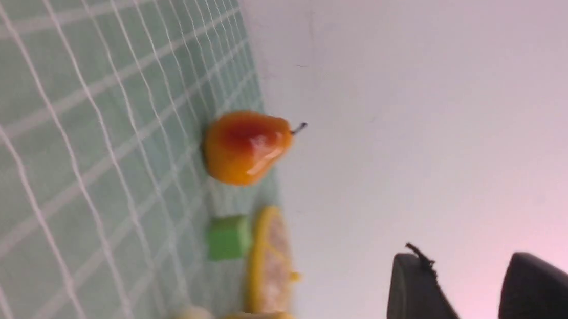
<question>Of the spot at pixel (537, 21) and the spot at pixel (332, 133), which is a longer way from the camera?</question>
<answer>spot at pixel (332, 133)</answer>
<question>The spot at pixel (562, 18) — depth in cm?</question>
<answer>66.4</answer>
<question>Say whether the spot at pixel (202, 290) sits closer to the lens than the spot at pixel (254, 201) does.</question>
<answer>yes</answer>
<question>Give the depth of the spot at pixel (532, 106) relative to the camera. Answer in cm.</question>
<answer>71.7</answer>
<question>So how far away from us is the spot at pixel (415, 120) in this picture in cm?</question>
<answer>75.2</answer>
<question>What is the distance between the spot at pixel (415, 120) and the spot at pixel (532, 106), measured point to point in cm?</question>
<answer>17.5</answer>
